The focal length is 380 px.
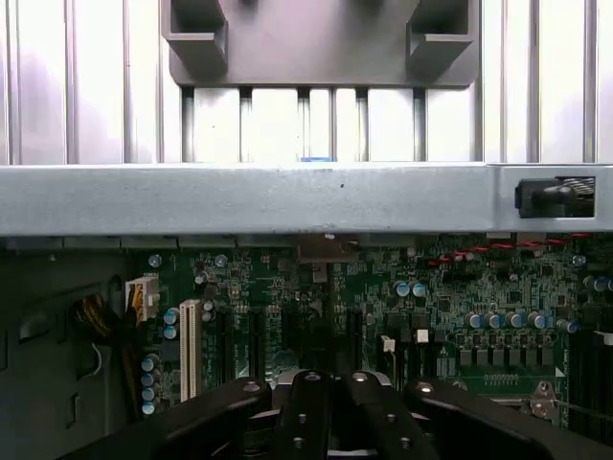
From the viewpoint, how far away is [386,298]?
24.0 cm

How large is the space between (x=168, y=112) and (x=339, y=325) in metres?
0.182

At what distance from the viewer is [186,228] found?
0.089 m

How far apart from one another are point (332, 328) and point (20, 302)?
16.1cm

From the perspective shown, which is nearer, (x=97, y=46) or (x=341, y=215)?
(x=341, y=215)

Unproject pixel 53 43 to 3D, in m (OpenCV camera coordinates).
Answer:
(-0.172, -0.130, 0.254)

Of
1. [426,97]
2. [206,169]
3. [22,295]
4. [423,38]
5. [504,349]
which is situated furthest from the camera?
[426,97]

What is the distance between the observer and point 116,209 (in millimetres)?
89

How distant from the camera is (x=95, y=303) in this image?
6.86 inches

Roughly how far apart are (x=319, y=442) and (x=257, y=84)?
23.1 centimetres

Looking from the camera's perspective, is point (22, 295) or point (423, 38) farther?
point (423, 38)

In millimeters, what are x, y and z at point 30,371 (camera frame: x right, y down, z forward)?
(-113, 56, 153)

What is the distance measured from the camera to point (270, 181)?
0.089 metres

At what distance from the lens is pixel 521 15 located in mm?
258

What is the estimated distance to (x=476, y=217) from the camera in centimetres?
9.0

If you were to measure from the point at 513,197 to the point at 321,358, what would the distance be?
17.3 cm

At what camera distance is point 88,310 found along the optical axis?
0.171m

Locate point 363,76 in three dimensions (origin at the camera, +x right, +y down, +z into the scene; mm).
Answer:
(39, -107, 253)

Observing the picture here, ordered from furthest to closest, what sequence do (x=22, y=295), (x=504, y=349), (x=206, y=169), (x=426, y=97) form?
(x=426, y=97) > (x=504, y=349) > (x=22, y=295) > (x=206, y=169)

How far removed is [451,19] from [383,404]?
9.14 inches

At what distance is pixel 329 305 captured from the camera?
239 mm
